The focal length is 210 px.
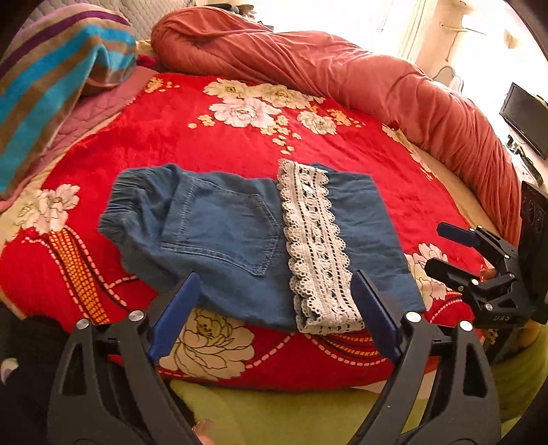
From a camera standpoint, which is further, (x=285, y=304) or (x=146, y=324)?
(x=285, y=304)

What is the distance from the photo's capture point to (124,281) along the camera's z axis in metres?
0.157

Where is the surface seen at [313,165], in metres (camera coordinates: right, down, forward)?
(0.061, -0.081, 0.311)

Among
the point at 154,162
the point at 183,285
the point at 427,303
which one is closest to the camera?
the point at 183,285

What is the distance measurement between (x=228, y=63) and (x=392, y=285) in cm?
75.3

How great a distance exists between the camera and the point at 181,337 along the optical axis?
0.480 ft

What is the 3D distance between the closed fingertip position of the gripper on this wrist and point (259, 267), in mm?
64

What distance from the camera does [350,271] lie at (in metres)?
0.204

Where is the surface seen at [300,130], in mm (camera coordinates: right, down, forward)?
(59, -188, 423)

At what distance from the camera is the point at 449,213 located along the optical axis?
1.200 ft

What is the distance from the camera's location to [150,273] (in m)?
0.146

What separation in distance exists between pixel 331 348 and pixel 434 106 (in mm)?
825

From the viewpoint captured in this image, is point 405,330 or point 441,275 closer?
point 405,330

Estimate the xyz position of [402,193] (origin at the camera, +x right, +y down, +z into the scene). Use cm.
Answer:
(26.1, -5.0, 36.7)

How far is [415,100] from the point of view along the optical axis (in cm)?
55.1

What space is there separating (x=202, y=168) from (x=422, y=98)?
784 millimetres

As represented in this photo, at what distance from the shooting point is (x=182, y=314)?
84 millimetres

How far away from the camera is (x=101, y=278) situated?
0.147m

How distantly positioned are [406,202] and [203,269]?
0.378m

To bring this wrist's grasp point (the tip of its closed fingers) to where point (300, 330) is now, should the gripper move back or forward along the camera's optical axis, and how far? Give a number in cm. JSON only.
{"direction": "forward", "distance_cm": 2.3}

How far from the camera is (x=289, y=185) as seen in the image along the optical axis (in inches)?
9.97

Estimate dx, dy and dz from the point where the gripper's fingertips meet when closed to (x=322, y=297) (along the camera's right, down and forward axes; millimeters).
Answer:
(41, 30, 31)

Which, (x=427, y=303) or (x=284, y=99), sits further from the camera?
(x=284, y=99)

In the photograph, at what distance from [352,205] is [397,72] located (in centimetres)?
70.7

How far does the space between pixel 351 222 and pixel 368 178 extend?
10.9 cm

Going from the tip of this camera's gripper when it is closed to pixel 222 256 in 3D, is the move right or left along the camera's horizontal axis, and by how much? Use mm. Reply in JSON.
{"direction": "left", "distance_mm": 42}

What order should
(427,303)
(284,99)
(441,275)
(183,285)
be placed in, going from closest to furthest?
(183,285)
(441,275)
(427,303)
(284,99)
